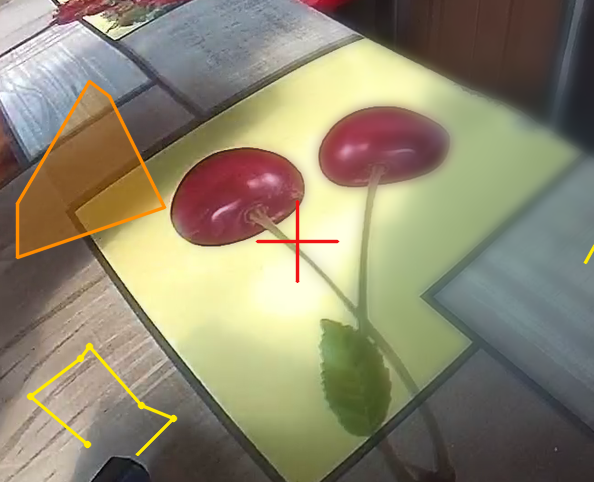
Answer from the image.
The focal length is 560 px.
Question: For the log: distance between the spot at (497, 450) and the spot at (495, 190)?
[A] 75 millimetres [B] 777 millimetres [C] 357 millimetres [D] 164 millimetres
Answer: A

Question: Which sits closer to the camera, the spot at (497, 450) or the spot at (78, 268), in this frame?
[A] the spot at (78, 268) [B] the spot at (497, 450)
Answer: B

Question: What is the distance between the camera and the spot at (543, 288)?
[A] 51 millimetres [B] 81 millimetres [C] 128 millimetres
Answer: C

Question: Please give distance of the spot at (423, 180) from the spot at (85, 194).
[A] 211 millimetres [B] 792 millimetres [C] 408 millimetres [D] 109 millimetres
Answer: D

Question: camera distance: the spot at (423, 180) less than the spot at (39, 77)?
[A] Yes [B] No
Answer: A

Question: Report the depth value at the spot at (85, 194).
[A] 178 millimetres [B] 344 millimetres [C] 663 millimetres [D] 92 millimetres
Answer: A

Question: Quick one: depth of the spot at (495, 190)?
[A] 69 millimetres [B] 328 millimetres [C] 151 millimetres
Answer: C

